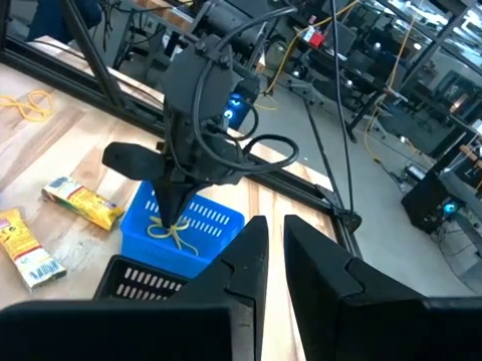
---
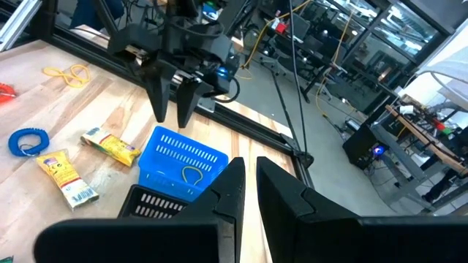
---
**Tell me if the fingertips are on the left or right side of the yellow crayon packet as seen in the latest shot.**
right

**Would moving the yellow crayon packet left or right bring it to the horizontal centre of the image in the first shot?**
right

